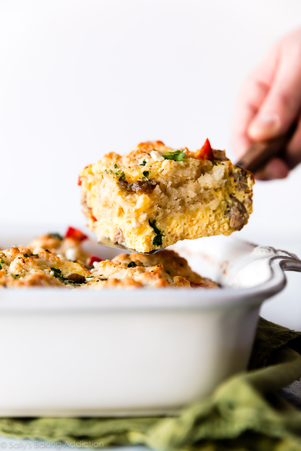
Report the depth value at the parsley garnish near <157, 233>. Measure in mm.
About 326 mm
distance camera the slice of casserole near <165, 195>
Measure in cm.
About 32.8 cm
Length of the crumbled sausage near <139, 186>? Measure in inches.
About 0.8 in
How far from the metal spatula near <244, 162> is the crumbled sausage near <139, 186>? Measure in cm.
About 8.8 cm
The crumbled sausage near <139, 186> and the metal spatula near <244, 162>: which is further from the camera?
The metal spatula
